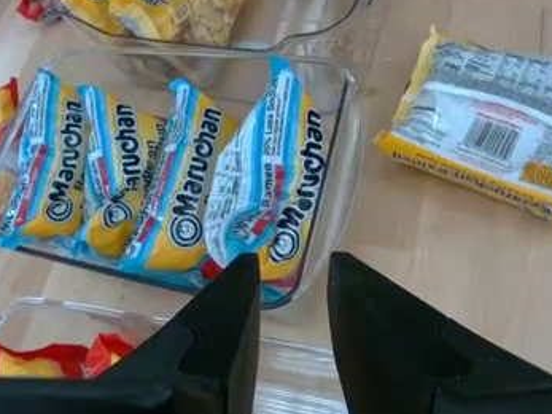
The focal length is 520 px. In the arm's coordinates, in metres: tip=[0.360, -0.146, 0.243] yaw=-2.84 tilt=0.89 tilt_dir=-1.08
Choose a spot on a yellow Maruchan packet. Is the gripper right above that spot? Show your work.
Yellow Maruchan packet: pixel (509, 121)
Going straight down, the gripper lands at: (354, 406)
Gap right in the picture ≈ 0.119 m
Gap up in the picture ≈ 0.160 m
Picture right, in the arm's axes = (cos(yaw), sin(yaw)) = (cos(-2.84), sin(-2.84)) = (-0.955, -0.297)
Picture up, in the arm's axes = (-sin(yaw), cos(yaw)) = (0.297, -0.955)
Move = gap right × picture right + gap up × picture up = 0.119 × (-0.955, -0.297) + 0.160 × (0.297, -0.955) = (-0.066, -0.188) m
Target = tip + move = (0.360, -0.146) + (-0.066, -0.188) = (0.294, -0.334) m
Distance to move = √((-0.066)² + (-0.188)²) = 0.199 m
Lined up (within 0.02 m)? 0.199 ≥ 0.02, so no
